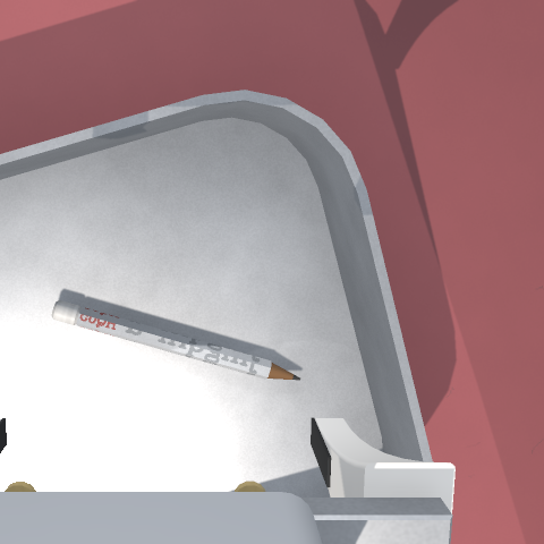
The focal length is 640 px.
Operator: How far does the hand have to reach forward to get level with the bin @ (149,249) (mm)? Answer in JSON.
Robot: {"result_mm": 119}
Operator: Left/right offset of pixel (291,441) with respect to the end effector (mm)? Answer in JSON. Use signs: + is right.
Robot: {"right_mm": 48}
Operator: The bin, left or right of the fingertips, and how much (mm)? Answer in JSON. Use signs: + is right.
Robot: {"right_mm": -12}
